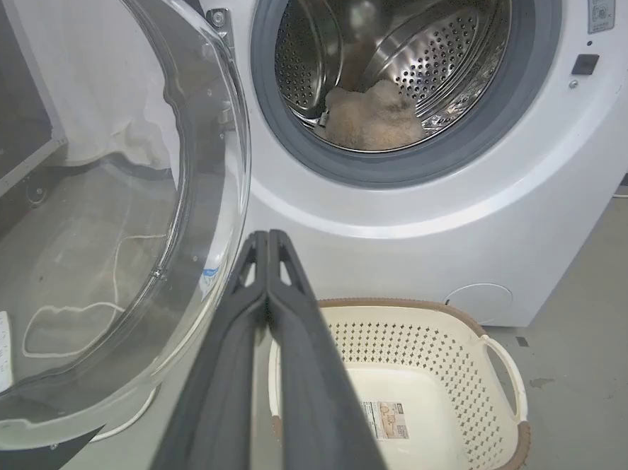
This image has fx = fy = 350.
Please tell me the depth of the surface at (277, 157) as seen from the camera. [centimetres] 48.2
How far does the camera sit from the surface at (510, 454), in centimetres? 40.4
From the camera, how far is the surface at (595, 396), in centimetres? 61.1
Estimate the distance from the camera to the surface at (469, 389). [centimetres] 54.1
